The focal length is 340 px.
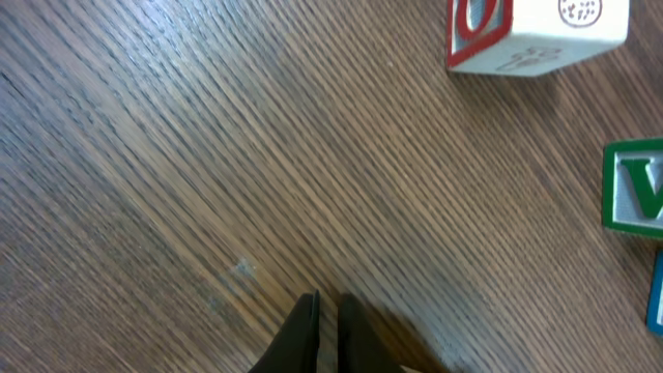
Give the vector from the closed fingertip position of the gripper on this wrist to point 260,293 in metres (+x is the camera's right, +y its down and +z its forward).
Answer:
(-0.019, -0.004, 0.002)

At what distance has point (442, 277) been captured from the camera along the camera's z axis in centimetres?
10.5

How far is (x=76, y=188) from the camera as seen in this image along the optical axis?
0.286ft

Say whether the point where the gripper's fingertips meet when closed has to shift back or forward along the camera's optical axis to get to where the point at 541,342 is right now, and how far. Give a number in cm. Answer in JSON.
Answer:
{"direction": "forward", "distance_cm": 1.8}

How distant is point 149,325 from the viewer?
0.302ft

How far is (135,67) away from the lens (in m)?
0.088

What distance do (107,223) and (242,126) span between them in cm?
4.4

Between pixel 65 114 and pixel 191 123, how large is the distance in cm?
3.1

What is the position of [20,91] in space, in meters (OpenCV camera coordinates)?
(-0.078, -0.024, 0.084)

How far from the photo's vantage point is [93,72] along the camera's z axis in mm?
86

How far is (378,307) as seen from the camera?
0.102 metres

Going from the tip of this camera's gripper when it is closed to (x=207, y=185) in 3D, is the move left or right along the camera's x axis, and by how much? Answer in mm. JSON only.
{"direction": "left", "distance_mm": 33}

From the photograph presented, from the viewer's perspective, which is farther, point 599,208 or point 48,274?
point 599,208

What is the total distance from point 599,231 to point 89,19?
16.7 centimetres

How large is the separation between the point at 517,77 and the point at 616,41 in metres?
0.029

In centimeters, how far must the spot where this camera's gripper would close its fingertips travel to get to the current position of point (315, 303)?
0.4

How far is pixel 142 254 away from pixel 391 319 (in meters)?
0.074

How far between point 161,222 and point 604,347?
0.499ft

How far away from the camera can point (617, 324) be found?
0.384 ft

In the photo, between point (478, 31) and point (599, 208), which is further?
point (599, 208)

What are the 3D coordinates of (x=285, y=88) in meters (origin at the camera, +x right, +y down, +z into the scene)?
(-0.012, -0.027, 0.094)

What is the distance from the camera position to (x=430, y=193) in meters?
0.103

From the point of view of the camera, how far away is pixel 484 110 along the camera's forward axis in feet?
0.342

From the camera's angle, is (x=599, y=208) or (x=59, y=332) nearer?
(x=59, y=332)

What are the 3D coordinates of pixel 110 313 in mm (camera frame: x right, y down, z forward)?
(-59, 35, 90)
